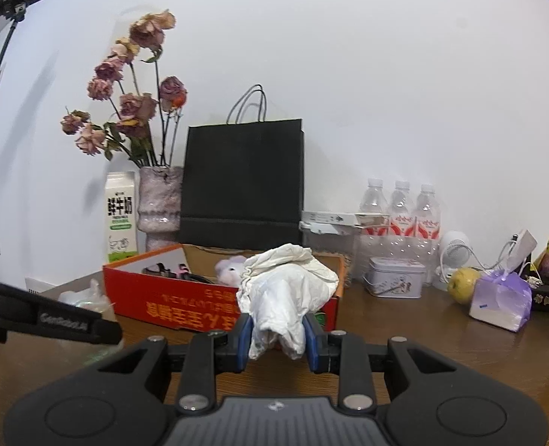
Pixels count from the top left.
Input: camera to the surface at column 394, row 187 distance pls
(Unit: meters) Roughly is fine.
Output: Roughly 0.59 meters.
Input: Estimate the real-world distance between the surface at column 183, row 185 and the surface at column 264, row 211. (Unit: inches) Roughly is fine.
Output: About 7 inches apart.
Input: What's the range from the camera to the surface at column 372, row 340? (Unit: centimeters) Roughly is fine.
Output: Depth: 31 centimeters.
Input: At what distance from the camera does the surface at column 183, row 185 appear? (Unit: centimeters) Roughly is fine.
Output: 57 centimeters, roughly.
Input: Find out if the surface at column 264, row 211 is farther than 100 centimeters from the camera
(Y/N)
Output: N
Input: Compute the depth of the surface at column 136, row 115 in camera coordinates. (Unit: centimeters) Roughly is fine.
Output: It's roughly 49 centimeters from the lens.
